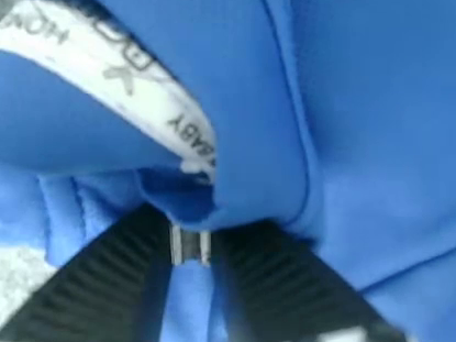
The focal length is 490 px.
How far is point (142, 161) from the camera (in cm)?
9.4
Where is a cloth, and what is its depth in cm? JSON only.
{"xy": [364, 11], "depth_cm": 9.9}
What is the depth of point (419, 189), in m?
0.119
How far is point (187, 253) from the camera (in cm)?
11.8
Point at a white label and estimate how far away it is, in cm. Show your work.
Location: (73, 44)
Edge pixels: (7, 16), (213, 132)
Apparent span = sqrt((213 - 7)^2 + (132 - 16)^2) = 236 px
Actual span ≈ 4.2 cm
Depth = focal length * actual span / apparent span = 490 * 4.2 / 236 = 8.7 cm
